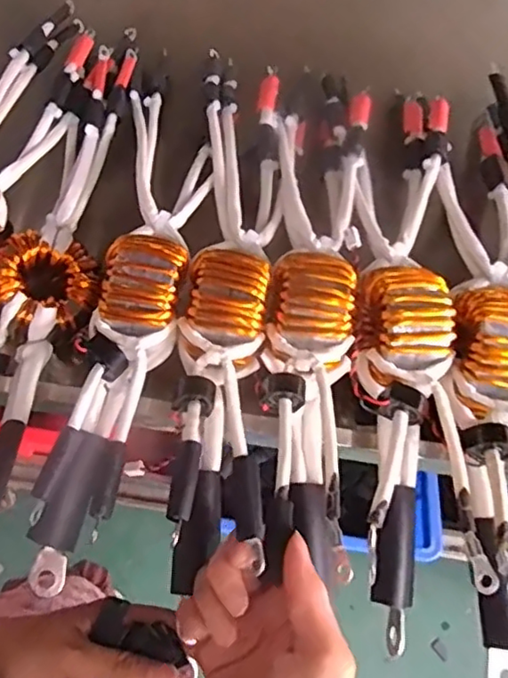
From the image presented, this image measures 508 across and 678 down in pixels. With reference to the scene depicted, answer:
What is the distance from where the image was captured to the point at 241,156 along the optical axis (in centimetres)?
46.5

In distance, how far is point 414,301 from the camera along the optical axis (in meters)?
0.384

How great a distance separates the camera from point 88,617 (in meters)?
0.347

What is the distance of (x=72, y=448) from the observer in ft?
1.090

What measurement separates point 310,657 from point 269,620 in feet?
0.141

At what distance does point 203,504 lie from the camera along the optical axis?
1.176ft

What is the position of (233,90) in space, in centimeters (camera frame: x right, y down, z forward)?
(-1.9, -21.4, 50.2)

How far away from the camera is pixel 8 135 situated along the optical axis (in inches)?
17.23

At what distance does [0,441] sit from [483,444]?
0.286m

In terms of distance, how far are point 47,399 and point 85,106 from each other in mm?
240

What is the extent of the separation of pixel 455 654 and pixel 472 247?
1.082m

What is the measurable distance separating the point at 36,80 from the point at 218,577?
408mm

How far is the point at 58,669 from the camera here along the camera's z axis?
1.064 ft

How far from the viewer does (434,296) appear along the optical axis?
1.272ft

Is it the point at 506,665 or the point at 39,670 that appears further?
the point at 506,665

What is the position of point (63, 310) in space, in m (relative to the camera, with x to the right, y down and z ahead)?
(-0.132, -0.020, 0.393)

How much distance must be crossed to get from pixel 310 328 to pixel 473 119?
323mm

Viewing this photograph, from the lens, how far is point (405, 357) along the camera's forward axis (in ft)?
1.255

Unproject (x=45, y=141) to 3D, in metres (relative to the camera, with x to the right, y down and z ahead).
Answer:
(-0.164, -0.155, 0.442)
